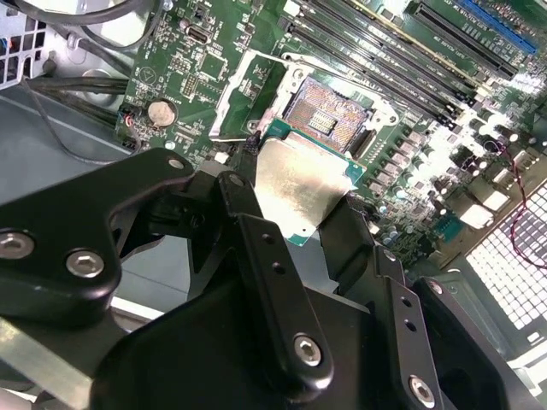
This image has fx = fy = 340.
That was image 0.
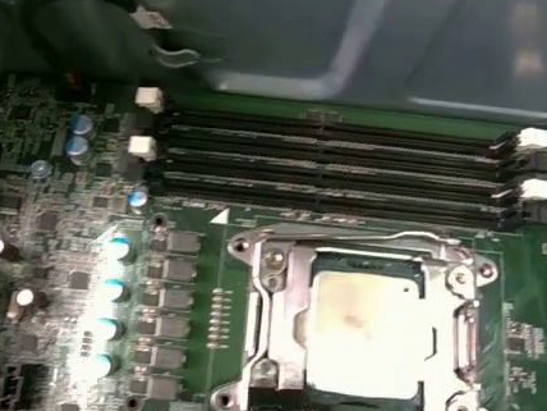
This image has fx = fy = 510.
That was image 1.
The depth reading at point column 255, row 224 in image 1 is 196 millimetres.
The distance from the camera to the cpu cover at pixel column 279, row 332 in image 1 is 181 millimetres.
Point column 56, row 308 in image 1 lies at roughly 182 millimetres from the camera.
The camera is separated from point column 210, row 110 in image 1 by 203 millimetres.
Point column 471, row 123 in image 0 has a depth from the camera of 265 millimetres.
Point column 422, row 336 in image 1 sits 184 millimetres from the camera.
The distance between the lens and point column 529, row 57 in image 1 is 174 millimetres.
